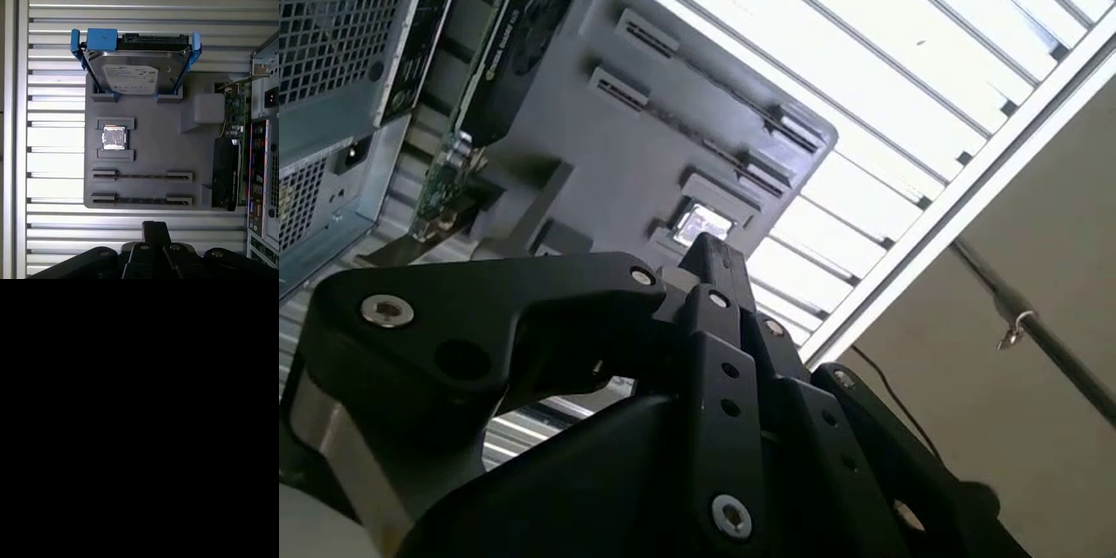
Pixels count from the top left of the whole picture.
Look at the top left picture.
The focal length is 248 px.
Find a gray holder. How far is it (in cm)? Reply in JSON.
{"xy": [156, 144], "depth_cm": 36.8}
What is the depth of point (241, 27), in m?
0.375
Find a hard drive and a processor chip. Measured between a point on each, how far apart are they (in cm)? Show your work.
Hard drive: at (133, 69), depth ≈ 25.8 cm
Processor chip: at (114, 137), depth ≈ 35.7 cm
Gap in the image plane ≈ 7.2 cm
Depth gap = 35.7 − 25.8 = 9.9 cm
Straight-line distance = √(gap in the image plane² + depth gap²) = √(7.2² + 9.9²) = 12.2 cm
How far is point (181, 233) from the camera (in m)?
0.377
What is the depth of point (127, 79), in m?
0.291
